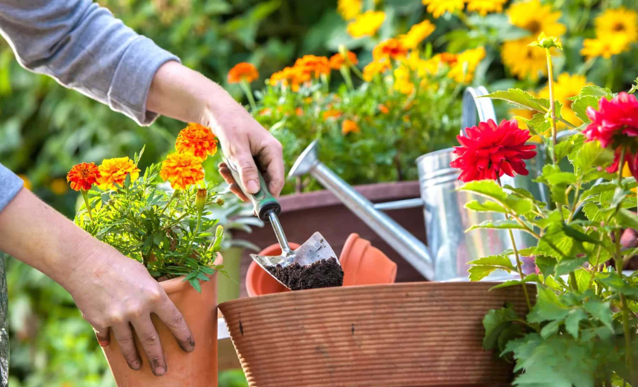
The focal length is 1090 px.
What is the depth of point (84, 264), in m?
1.232
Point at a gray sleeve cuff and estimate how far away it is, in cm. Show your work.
Position in the image: (137, 79)
Endpoints: (126, 114), (149, 39)
Apparent size = sqrt((149 - 126)^2 + (114 - 39)^2) = 78 px
Real size ≈ 11.4 cm
Distance from the camera = focal length * real size / apparent size = 1090 * 11.4 / 78 = 159.3 cm
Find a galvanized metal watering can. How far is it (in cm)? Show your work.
Position in the image: (436, 207)
Endpoints: (288, 174), (545, 201)
Apparent size = sqrt((545 - 288)^2 + (201 - 174)^2) = 258 px
Real size ≈ 40.2 cm
Distance from the camera = focal length * real size / apparent size = 1090 * 40.2 / 258 = 169.8 cm
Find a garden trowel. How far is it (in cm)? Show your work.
Position in the image: (287, 255)
Endpoints: (224, 160), (321, 285)
Apparent size = sqrt((321 - 224)^2 + (285 - 160)^2) = 158 px
Real size ≈ 20.8 cm
Distance from the camera = focal length * real size / apparent size = 1090 * 20.8 / 158 = 143.5 cm
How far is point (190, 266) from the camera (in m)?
1.319
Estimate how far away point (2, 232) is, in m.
1.225
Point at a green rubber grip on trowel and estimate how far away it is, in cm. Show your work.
Position in the image: (258, 198)
Endpoints: (226, 158), (277, 214)
Apparent size = sqrt((277 - 226)^2 + (214 - 158)^2) = 76 px
Real size ≈ 10.0 cm
Distance from the camera = focal length * real size / apparent size = 1090 * 10.0 / 76 = 143.4 cm
